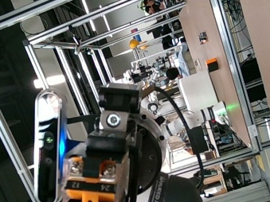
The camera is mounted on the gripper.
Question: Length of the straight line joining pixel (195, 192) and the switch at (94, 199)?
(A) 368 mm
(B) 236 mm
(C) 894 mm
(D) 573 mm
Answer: B

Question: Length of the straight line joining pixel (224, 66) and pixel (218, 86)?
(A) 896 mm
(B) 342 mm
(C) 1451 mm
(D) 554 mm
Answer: D

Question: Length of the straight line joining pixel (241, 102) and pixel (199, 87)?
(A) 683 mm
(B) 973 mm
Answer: B

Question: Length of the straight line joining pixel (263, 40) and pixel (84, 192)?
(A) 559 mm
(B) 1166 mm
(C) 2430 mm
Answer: B

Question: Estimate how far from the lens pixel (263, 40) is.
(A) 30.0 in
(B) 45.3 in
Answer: B

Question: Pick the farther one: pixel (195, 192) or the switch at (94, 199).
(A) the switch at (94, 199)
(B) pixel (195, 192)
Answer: B

